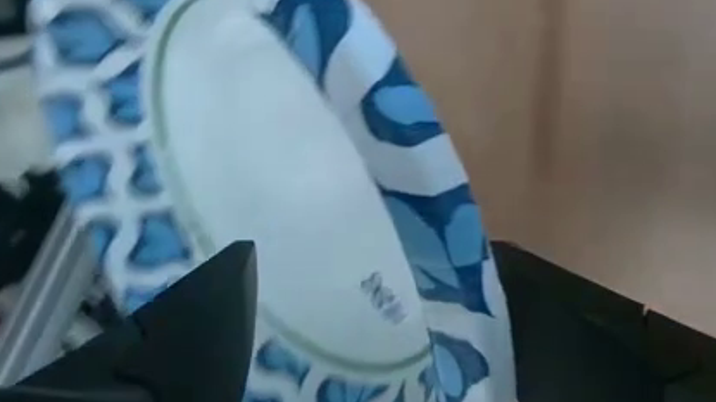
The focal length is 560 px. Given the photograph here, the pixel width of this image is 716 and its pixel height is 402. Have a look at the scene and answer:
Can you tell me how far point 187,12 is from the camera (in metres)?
0.145

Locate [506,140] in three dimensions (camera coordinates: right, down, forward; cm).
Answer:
(3.2, -1.3, 12.3)

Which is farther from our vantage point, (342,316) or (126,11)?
(342,316)

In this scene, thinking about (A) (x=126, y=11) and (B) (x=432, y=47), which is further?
(A) (x=126, y=11)

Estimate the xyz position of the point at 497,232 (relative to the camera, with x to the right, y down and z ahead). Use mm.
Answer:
(33, 7, 134)

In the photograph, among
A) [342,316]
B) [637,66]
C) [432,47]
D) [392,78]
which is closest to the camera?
[392,78]

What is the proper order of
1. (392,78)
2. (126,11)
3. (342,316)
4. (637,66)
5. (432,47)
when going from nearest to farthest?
(392,78) → (637,66) → (432,47) → (126,11) → (342,316)

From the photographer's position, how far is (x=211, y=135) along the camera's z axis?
173 mm

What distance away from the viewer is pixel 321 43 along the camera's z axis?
79 millimetres

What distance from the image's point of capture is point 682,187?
0.103 meters

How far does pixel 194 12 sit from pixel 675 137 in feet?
0.378

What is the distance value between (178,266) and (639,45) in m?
0.153

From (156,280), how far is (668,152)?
156mm

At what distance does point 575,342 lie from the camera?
8.0cm

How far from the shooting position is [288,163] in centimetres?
16.0

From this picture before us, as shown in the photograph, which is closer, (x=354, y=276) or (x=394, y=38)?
(x=394, y=38)

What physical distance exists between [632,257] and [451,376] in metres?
0.052

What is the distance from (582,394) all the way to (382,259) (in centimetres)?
7.8

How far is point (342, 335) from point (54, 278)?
141 millimetres

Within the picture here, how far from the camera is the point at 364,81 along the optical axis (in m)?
0.077

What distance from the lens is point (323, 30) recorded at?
0.079 metres

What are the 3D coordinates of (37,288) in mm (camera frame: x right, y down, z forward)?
(-136, 37, 232)

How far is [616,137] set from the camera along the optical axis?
107mm
